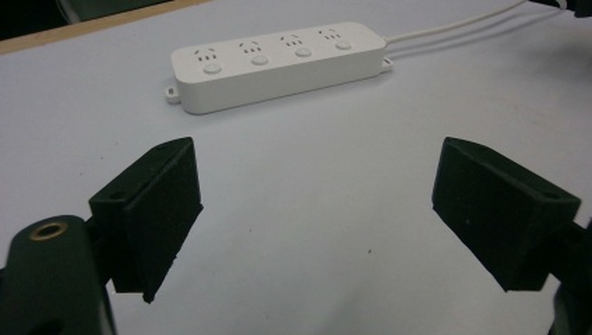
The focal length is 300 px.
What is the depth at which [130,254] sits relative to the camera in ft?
0.227

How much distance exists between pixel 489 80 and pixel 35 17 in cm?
174.3

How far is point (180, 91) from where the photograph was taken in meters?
0.251

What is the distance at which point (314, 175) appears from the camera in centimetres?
21.5

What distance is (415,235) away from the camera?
0.181 meters

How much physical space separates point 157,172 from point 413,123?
9.01 inches

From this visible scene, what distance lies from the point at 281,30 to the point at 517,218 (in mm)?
384

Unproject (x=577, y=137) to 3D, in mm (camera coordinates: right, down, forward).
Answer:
(232, -24, 247)

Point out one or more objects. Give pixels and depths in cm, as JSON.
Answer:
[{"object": "power strip", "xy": [279, 66], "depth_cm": 26.3}]

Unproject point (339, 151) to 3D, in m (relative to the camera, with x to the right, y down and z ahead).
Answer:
(0.035, -0.012, 0.233)

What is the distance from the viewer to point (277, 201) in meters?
0.198

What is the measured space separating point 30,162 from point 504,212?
289 millimetres

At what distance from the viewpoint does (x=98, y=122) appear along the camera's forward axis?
0.840ft

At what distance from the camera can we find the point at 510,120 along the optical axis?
0.262m

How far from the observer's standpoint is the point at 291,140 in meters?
0.241

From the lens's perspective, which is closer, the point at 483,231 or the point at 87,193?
the point at 483,231

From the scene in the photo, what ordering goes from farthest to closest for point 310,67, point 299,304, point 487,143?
point 310,67 > point 487,143 > point 299,304

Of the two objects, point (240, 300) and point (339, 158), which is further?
point (339, 158)
